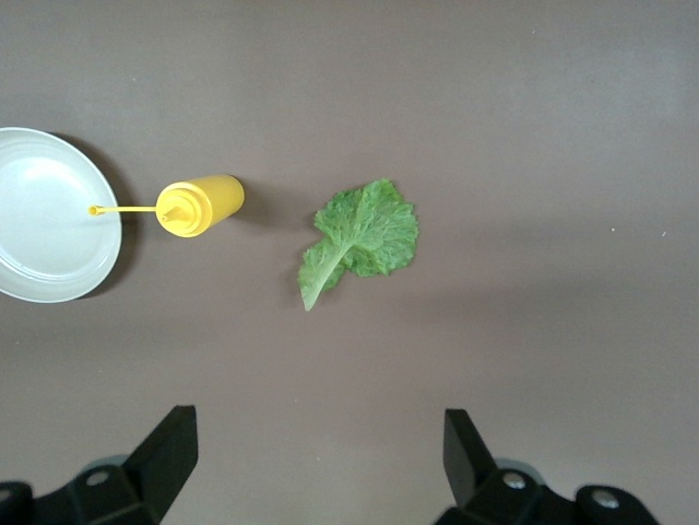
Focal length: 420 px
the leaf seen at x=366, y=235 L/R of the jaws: right
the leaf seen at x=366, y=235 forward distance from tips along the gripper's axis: 33.8 centimeters
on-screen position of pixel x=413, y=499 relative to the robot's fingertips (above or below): below
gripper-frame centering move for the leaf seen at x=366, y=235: right by 3.1 centimeters and up by 5.4 centimeters
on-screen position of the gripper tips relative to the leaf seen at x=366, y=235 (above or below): below
